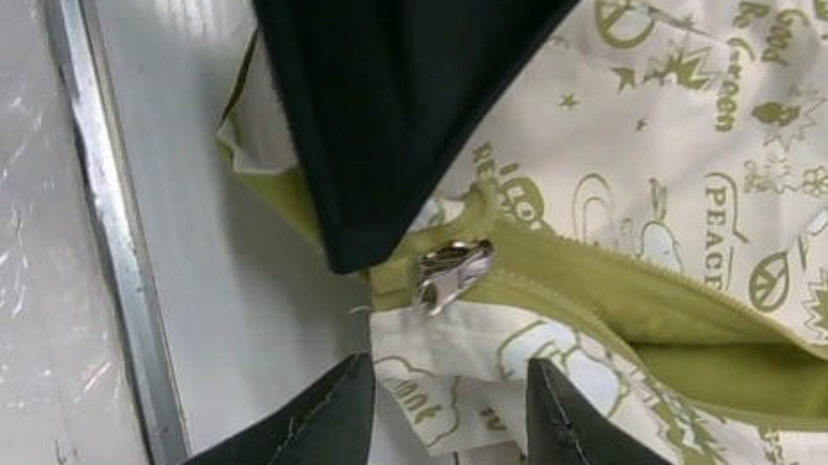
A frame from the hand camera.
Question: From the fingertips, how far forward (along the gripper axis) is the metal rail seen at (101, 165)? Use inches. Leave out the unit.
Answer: 2.6

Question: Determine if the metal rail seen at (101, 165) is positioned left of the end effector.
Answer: yes

